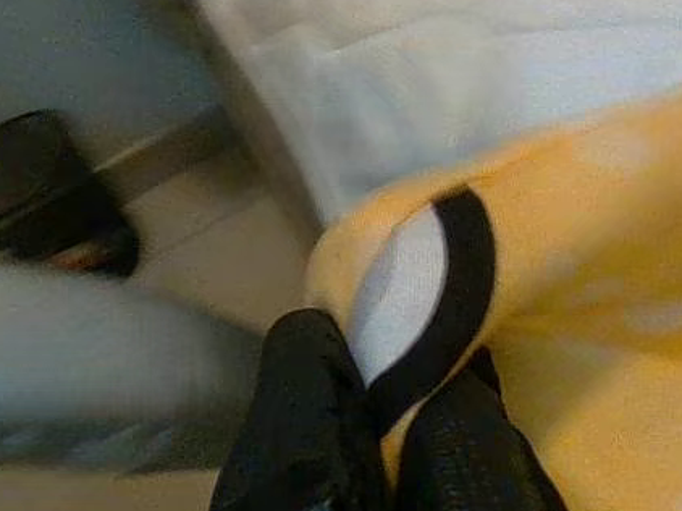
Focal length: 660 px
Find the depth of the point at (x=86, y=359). Close to 0.30 m.
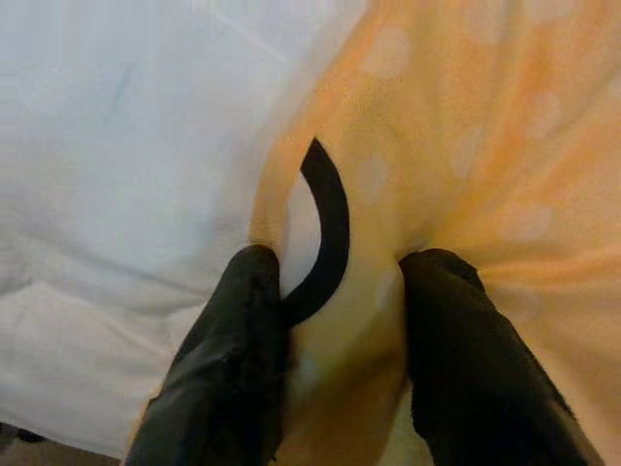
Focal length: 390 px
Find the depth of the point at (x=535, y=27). Close to 0.08 m.
